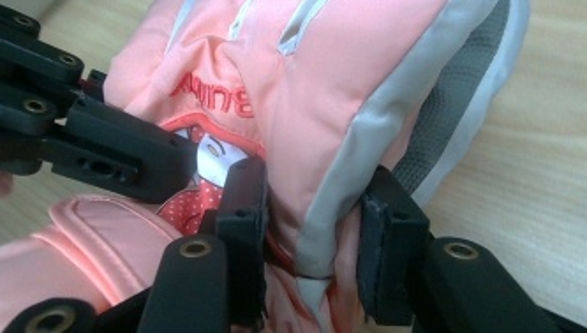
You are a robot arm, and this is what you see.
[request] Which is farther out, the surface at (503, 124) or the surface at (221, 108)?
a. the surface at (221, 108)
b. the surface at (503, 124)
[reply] b
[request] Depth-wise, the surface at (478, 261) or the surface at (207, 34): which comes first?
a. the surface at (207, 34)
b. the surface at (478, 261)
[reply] b
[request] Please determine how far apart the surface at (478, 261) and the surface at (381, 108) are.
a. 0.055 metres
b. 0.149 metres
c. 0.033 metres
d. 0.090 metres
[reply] c
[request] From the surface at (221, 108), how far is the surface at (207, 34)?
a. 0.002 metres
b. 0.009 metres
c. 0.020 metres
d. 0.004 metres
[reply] c
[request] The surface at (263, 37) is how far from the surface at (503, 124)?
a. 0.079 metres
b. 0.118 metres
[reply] b
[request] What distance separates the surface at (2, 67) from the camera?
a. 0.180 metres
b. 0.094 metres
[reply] b
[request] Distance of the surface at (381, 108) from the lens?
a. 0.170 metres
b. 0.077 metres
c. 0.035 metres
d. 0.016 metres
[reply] b
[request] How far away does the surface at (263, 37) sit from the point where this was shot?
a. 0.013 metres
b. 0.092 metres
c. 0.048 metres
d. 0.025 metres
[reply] b
